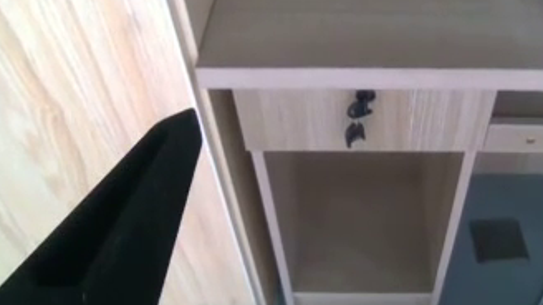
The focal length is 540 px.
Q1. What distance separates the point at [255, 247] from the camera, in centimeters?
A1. 85.1

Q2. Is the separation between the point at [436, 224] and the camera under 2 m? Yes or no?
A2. yes

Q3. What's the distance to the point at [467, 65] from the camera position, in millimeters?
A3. 536

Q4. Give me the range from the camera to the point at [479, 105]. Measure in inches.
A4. 22.8

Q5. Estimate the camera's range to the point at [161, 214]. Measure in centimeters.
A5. 11.2

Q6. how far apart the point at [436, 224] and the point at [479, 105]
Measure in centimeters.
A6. 35.8

